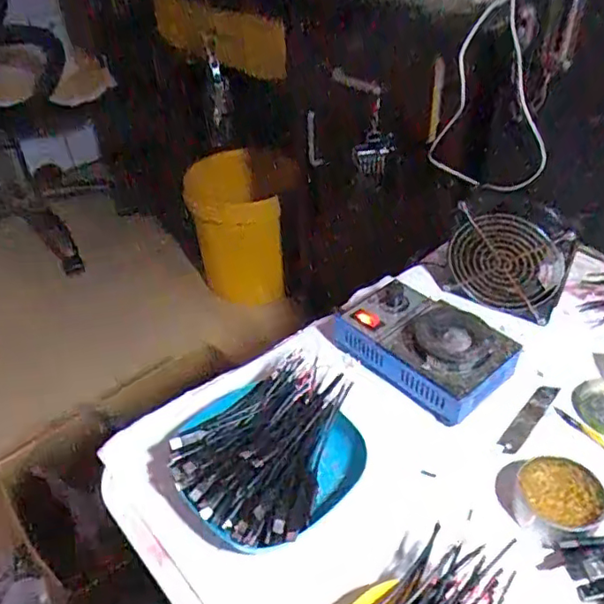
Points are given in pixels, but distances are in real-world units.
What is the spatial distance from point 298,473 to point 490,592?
16.1 cm

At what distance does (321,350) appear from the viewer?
52.5 centimetres

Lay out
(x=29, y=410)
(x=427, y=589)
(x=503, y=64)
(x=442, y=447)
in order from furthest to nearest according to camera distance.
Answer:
(x=29, y=410), (x=503, y=64), (x=442, y=447), (x=427, y=589)

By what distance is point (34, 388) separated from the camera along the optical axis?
43.49 inches

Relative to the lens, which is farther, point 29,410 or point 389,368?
point 29,410

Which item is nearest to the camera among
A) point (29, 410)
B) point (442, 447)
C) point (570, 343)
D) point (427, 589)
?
point (427, 589)

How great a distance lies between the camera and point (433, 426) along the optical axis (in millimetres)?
509

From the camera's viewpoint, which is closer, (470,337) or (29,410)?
(470,337)

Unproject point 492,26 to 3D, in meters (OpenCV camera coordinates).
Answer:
(0.207, -0.300, 0.639)

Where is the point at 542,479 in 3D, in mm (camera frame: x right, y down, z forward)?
(186, 137, 454)

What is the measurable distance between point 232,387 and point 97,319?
56.6cm

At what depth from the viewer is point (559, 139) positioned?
2.269ft

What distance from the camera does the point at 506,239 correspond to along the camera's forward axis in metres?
0.60

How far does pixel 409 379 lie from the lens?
52.1cm

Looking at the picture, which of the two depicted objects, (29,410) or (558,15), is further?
(29,410)

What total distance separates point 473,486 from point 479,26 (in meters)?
0.47

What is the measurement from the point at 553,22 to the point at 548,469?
47.6 centimetres

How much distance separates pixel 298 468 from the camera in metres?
0.46

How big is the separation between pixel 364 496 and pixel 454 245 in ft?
0.94

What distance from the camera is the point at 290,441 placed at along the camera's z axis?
472mm

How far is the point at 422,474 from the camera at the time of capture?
47.7 cm

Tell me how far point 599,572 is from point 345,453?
0.640 ft

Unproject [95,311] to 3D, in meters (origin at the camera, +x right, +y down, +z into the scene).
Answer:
(-0.353, 0.016, 1.003)
